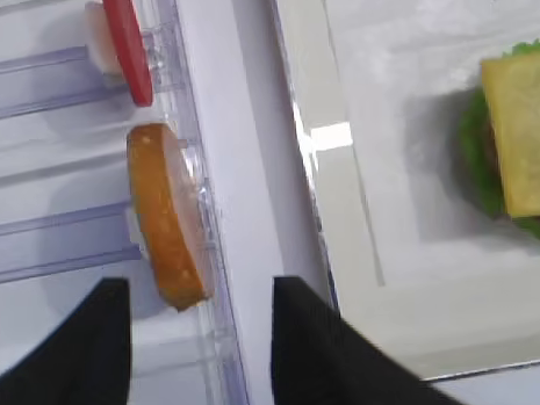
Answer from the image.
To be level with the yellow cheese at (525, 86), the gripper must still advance 17.9 centimetres.
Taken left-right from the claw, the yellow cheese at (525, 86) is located 16.3 centimetres to the right.
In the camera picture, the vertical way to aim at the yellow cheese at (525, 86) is up.
